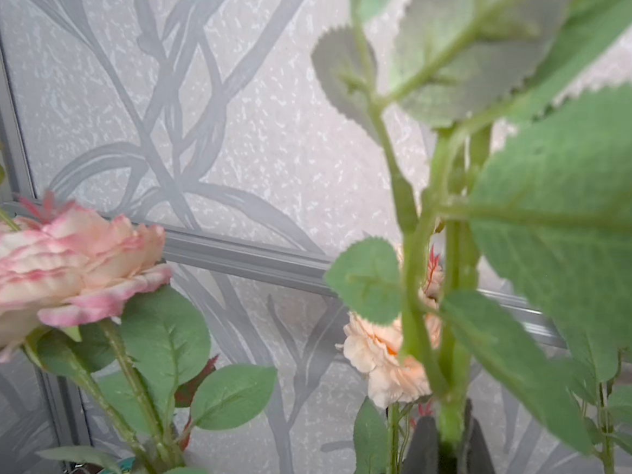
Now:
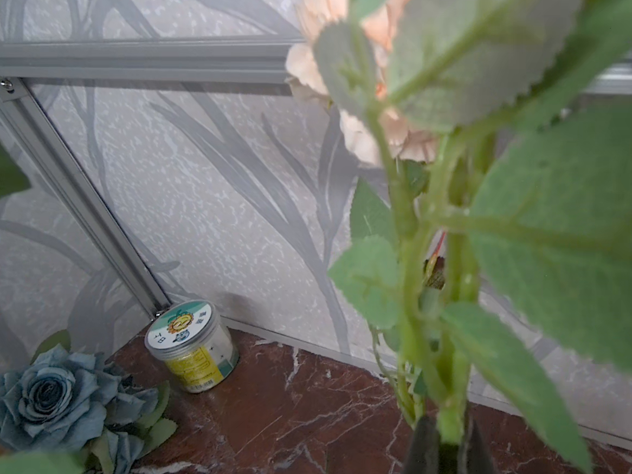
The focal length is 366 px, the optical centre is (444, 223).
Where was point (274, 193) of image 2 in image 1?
[258, 356]
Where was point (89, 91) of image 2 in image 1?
hidden
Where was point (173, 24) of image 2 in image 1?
[215, 222]
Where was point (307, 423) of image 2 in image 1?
out of view
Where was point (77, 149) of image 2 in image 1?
hidden
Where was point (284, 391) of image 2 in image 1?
out of view
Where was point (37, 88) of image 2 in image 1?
hidden
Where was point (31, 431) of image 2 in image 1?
out of view
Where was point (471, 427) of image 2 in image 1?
on the gripper
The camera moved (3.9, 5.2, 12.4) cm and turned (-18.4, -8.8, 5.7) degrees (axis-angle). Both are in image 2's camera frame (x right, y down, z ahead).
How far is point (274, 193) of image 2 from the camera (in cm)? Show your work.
Match in image 1: (258, 356)
Lens distortion: small, but non-square pixels can throw off triangulation
Depth by eye ≈ 43.0 cm
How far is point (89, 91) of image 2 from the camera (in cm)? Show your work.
Match in image 1: hidden, so can't triangulate
Depth by eye ≈ 43.9 cm
